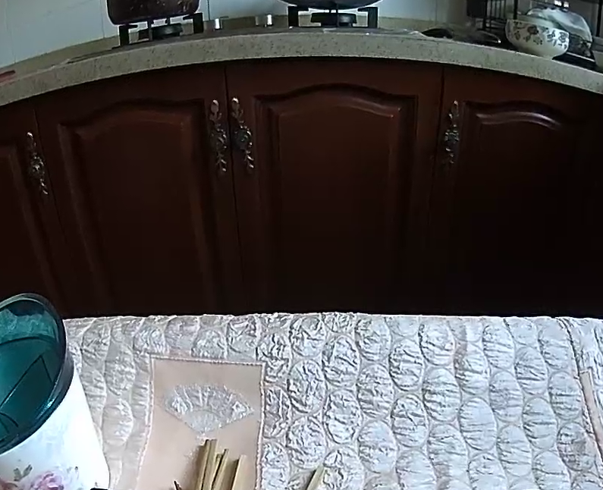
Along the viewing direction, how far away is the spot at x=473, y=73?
81.9 cm

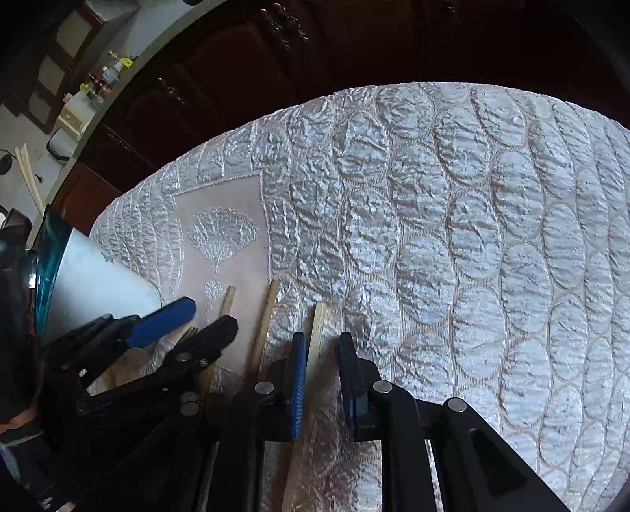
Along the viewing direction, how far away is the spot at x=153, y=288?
20.0 cm

